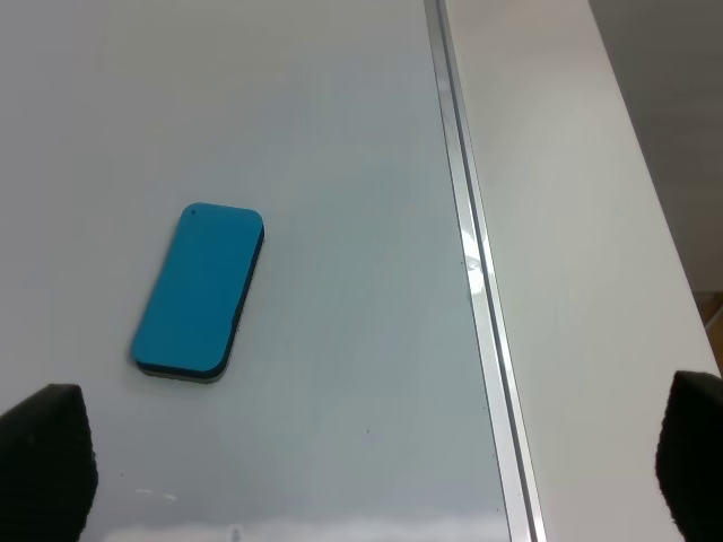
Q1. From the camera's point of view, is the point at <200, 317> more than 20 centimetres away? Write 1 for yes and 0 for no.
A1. 1

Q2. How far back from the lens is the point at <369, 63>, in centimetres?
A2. Estimated at 55.1 centimetres.

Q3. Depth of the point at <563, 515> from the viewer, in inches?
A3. About 13.5 inches.

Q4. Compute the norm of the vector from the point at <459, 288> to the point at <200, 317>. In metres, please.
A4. Just about 0.156 metres.

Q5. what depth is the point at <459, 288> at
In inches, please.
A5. Roughly 16.8 inches from the viewpoint.

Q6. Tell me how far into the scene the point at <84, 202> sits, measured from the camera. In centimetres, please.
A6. That's 44.3 centimetres.

